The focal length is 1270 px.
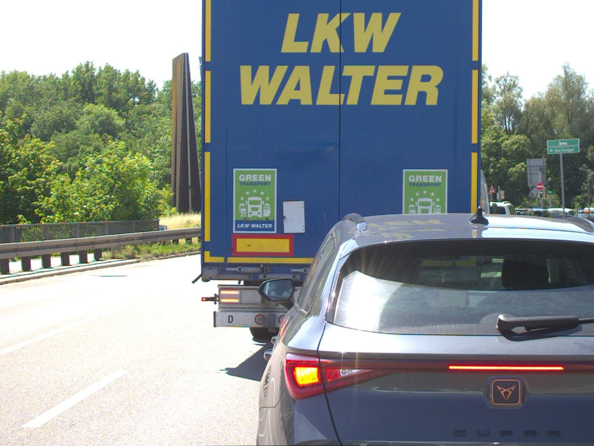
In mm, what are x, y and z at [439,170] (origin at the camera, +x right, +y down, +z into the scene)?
(1280, -464, 11396)

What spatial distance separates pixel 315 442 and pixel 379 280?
0.68 m

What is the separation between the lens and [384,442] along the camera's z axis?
418 cm

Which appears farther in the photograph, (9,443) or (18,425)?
(18,425)

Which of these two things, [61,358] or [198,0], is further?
[61,358]

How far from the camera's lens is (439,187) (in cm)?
1142

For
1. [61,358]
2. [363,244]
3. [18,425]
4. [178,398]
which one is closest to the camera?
[363,244]

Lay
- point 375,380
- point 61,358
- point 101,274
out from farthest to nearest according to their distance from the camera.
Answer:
point 101,274 → point 61,358 → point 375,380

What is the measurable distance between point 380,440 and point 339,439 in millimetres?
136

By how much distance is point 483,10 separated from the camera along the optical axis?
448 inches

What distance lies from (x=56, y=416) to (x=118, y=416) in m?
0.44

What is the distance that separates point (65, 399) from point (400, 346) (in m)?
6.13

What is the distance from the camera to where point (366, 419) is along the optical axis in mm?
4208

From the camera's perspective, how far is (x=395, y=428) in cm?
419

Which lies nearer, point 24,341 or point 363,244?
point 363,244

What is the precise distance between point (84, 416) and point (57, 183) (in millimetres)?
37541

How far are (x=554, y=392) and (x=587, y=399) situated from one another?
119 mm

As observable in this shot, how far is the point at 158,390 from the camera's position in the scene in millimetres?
10527

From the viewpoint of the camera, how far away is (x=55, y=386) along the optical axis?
35.3 feet

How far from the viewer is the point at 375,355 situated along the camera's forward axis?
4236 millimetres

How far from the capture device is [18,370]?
11683mm

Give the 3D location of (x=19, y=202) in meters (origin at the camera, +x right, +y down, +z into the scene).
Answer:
(-10.02, -0.73, 45.89)

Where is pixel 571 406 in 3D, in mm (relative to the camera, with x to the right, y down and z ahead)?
(904, 599, 4197)
